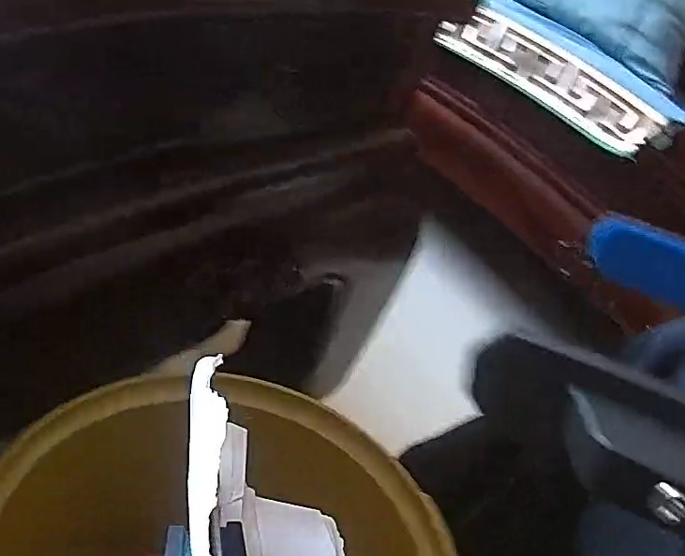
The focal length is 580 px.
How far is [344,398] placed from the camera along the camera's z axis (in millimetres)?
676

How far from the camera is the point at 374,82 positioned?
37.7 cm

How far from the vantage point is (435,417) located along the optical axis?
706mm

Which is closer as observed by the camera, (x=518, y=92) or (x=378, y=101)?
(x=378, y=101)

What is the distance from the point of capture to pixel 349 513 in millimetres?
368

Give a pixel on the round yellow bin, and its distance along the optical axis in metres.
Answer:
(14, 489), 0.252 metres

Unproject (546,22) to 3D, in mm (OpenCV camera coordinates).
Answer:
(380, -461, 912)

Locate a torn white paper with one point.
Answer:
[206,451]

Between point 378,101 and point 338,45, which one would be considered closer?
point 338,45

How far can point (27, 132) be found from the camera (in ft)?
0.692

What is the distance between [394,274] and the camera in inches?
20.95

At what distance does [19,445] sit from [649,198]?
0.738 meters

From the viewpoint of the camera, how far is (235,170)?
0.327 metres

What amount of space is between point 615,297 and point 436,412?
30.3 cm

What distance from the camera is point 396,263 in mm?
520

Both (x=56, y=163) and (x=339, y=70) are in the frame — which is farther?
(x=339, y=70)

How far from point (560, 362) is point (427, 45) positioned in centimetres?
36.0

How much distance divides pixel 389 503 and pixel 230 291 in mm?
170

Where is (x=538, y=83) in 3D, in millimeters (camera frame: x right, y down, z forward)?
(274, -269, 724)
